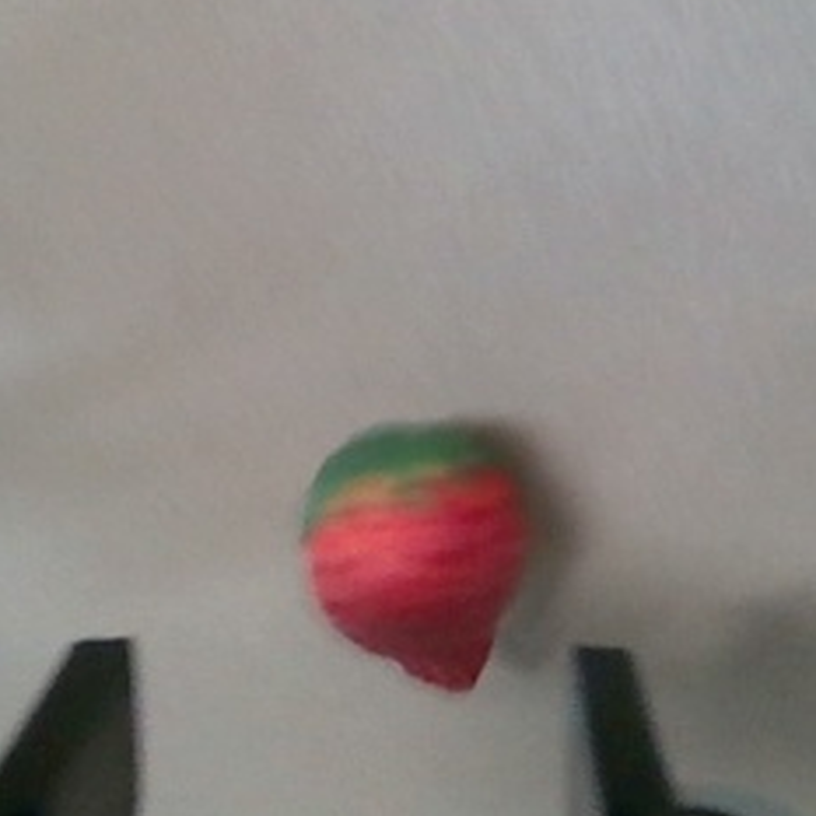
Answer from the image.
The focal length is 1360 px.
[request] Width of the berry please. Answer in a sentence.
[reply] It's about 1.3 in across.
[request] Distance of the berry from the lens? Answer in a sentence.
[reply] That's 7.4 in.
